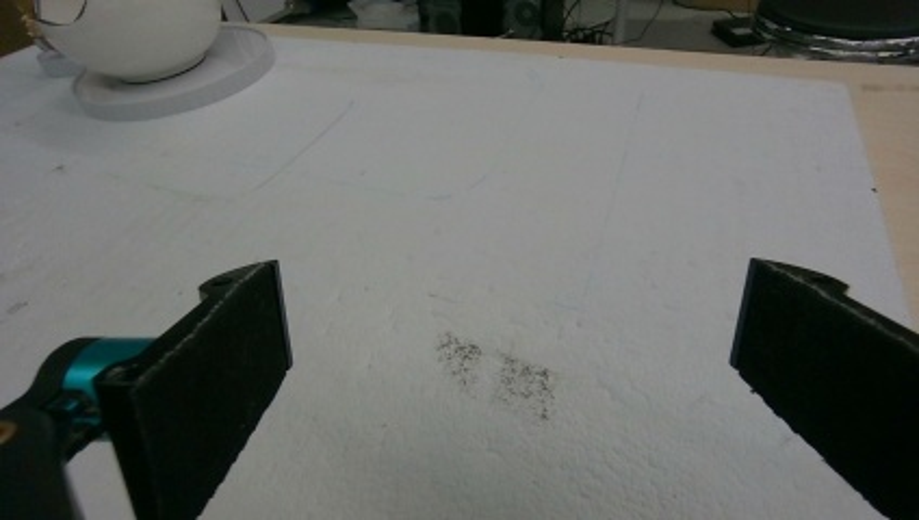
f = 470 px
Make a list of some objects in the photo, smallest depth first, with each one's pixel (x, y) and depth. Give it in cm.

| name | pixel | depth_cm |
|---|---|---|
| white ceramic teapot | [124, 40] | 34.6 |
| white round plate | [239, 57] | 41.3 |

